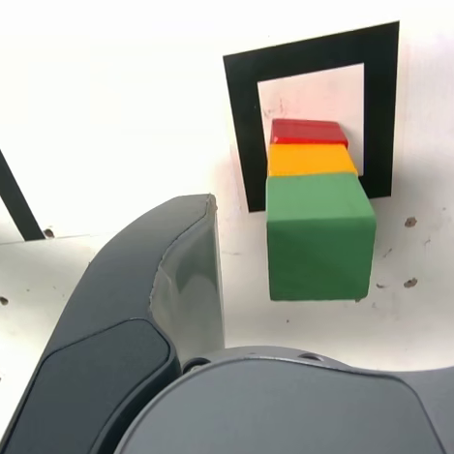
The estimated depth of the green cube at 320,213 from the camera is 5.7 inches.
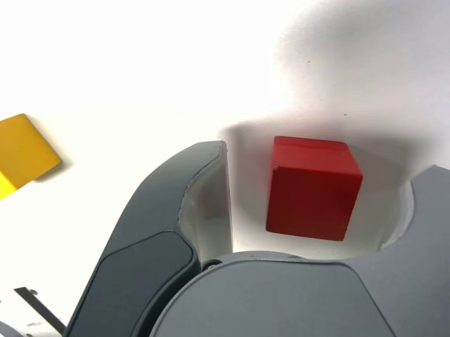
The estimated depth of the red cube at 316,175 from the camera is 4.8 inches.
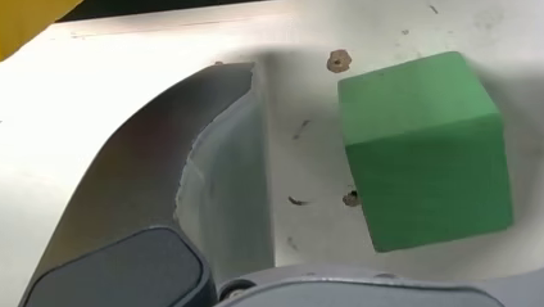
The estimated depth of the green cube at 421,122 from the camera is 5.1 inches.
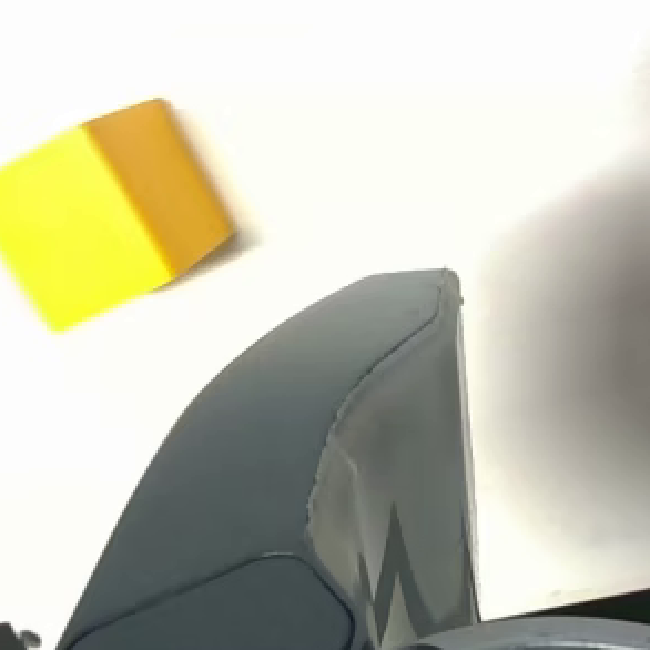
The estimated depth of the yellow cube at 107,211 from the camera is 7.9 inches.
